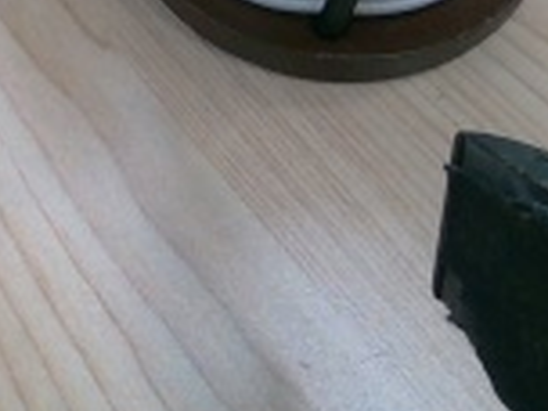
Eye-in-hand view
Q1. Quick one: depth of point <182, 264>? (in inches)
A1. 6.7 in, roughly.

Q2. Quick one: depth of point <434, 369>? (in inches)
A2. 6.7 in, roughly.

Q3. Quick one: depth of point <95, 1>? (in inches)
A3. 7.6 in, roughly.

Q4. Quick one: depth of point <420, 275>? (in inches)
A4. 7.0 in, roughly.

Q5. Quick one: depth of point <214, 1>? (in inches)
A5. 7.2 in, roughly.

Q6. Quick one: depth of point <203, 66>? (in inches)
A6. 7.5 in, roughly.

